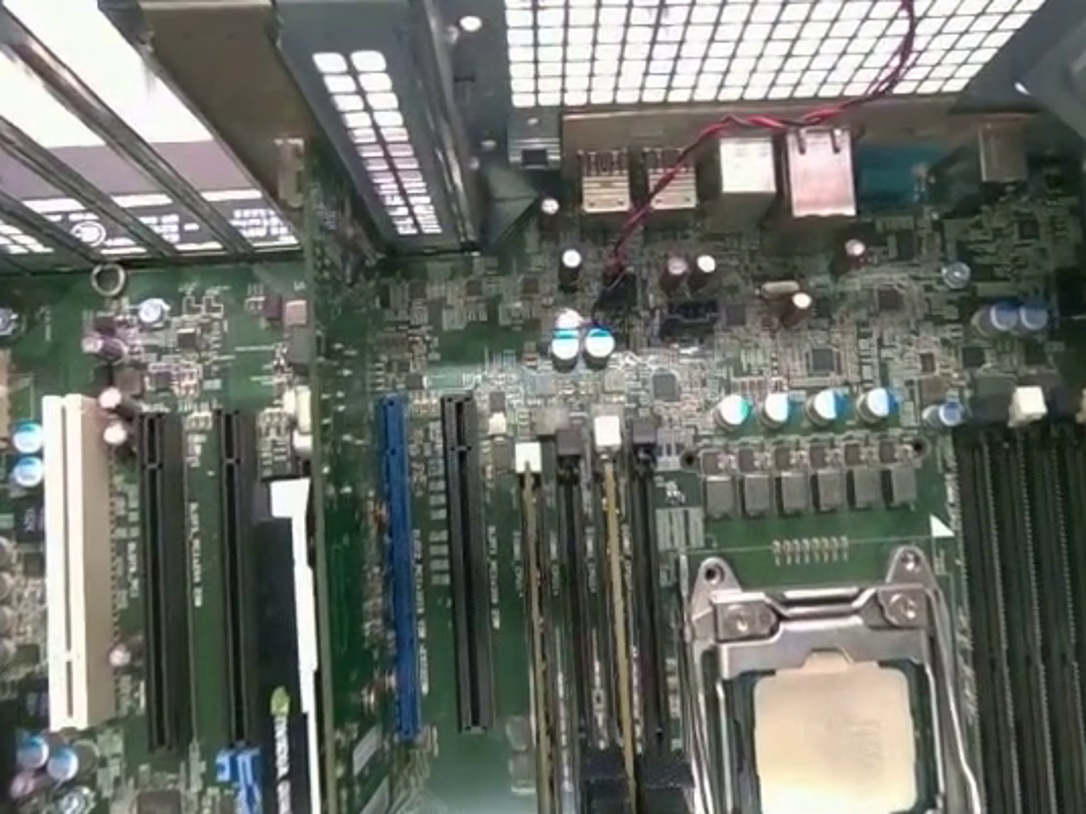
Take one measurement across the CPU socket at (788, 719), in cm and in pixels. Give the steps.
Real size ≈ 7.5 cm
Endpoints: (693, 725), (960, 709)
Apparent size = √((960 - 693)² + (725 - 709)²) = 267 px
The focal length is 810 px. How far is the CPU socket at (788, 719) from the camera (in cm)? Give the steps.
Depth = focal length × real size / apparent size = 810 × 7.5 / 267 = 22.8 cm
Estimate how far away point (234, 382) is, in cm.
22.3
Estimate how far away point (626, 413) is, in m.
0.226
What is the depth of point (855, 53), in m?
0.178
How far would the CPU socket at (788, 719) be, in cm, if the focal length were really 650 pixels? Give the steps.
Depth = focal length × real size / apparent size = 650 × 7.5 / 267 = 18.3 cm
